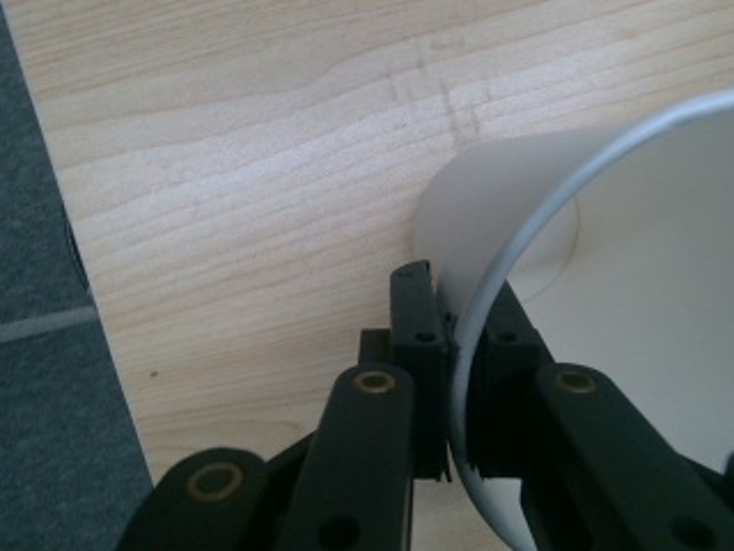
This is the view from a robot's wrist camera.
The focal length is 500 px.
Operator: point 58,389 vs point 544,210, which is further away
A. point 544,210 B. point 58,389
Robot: B.
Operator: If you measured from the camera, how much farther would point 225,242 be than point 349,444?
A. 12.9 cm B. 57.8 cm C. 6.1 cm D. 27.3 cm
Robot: A.
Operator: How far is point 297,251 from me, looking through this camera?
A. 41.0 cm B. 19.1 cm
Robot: B.
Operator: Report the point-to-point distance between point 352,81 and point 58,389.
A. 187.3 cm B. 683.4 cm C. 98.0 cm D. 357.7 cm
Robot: C.
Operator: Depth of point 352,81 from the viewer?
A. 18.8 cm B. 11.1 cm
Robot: A.
